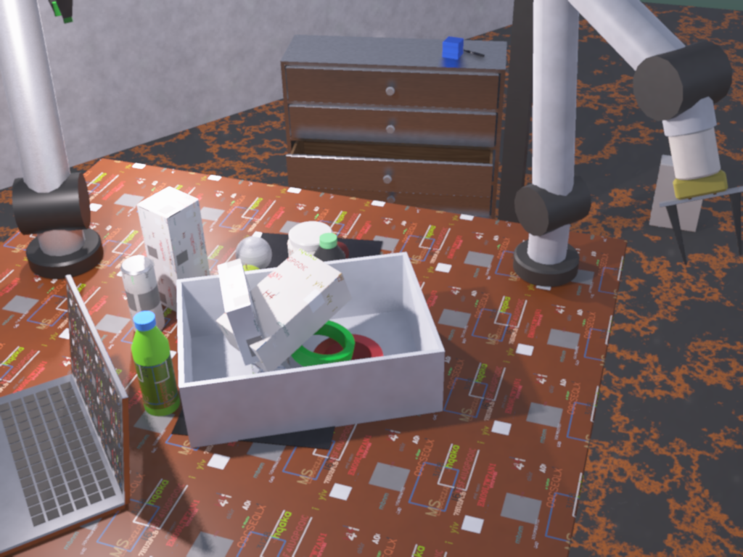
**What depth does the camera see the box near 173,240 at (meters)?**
1.51

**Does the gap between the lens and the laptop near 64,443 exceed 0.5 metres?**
yes

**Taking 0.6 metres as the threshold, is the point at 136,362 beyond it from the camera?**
yes

